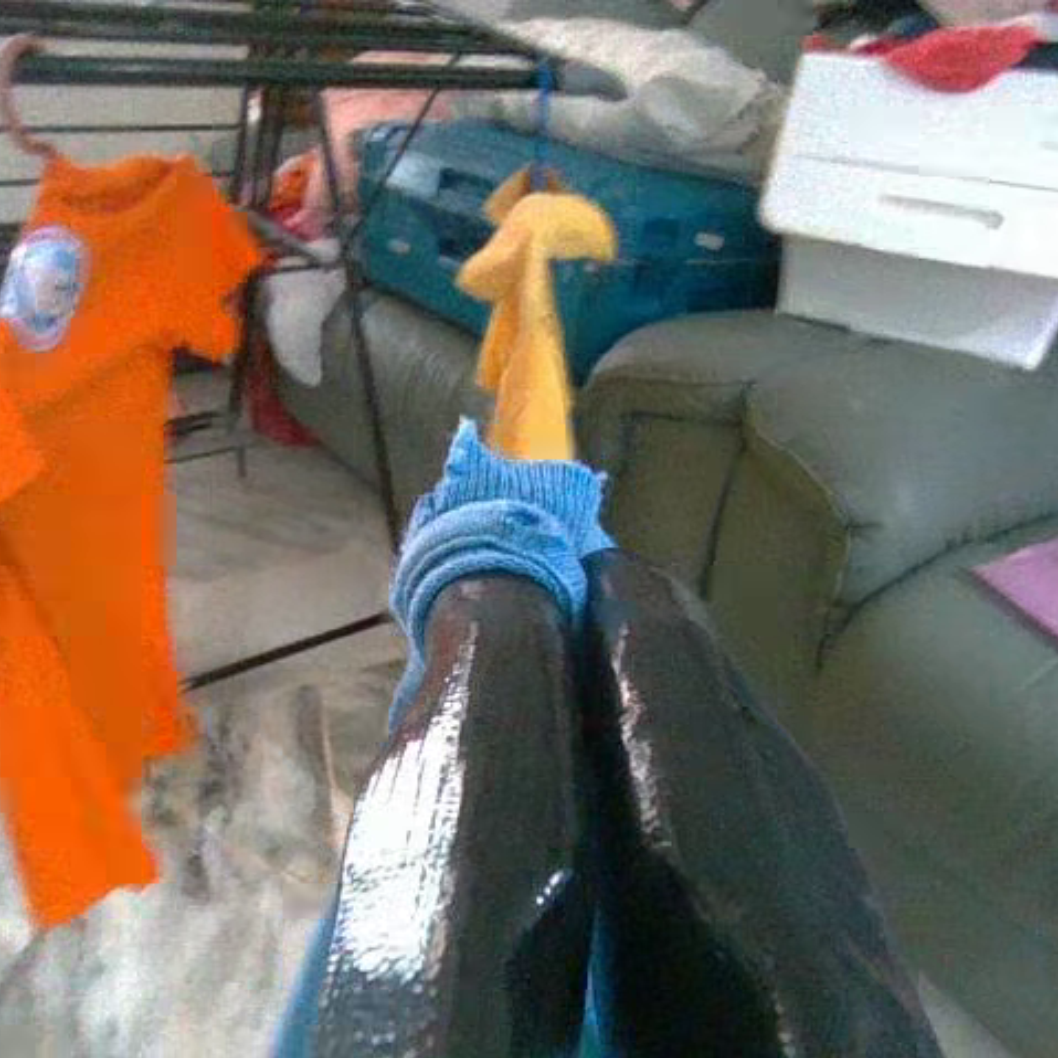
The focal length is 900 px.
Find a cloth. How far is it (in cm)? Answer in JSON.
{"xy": [40, 542], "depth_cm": 60.8}
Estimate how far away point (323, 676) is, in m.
1.237
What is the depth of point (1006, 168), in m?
0.898
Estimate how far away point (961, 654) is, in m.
0.771
